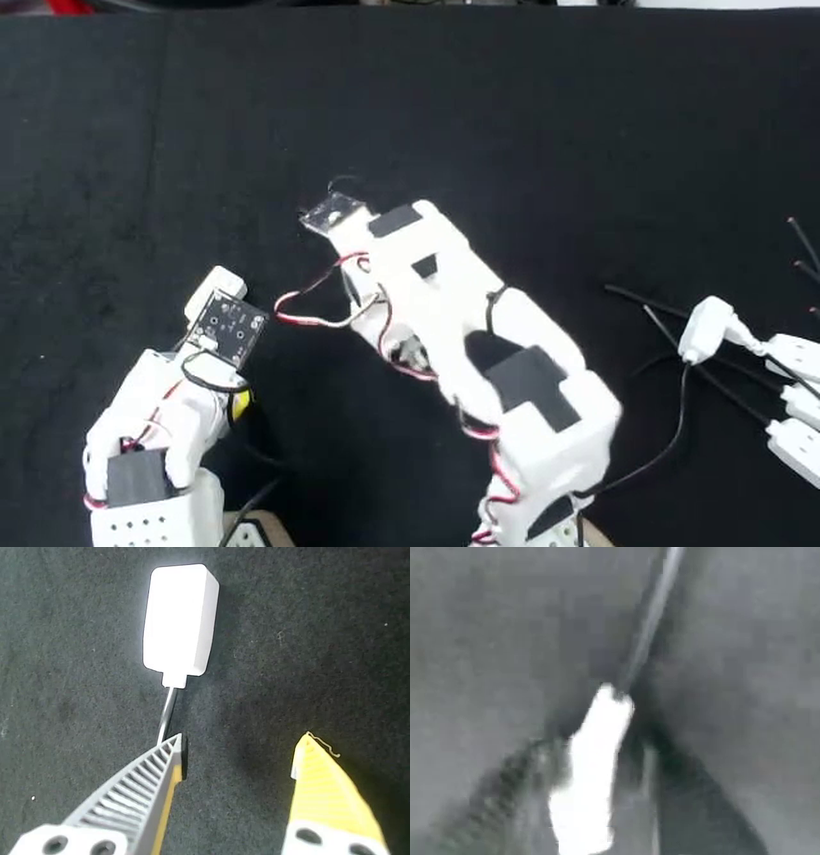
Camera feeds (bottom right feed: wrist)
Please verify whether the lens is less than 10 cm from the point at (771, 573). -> yep
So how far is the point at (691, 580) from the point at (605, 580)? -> around 1.8 cm
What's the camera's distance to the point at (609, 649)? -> around 9.6 cm
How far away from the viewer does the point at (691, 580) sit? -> around 8.6 cm
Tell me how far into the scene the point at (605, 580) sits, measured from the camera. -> around 8.6 cm
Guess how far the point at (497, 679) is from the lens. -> around 10.1 cm
